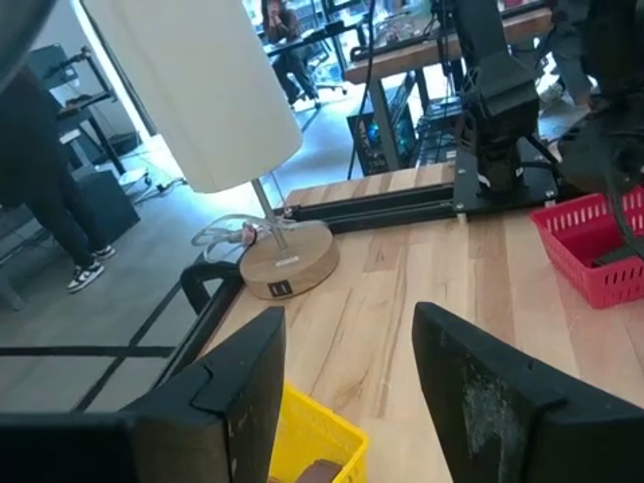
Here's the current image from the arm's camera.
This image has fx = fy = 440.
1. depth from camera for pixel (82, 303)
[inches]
About 109.3 inches
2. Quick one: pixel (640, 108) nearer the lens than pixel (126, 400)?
Yes
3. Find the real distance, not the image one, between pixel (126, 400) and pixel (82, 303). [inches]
About 48.2 inches
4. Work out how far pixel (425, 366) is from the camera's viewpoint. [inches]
About 3.8 inches
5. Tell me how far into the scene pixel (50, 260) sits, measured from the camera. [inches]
About 144.2 inches
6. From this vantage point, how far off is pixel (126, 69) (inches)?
About 17.5 inches
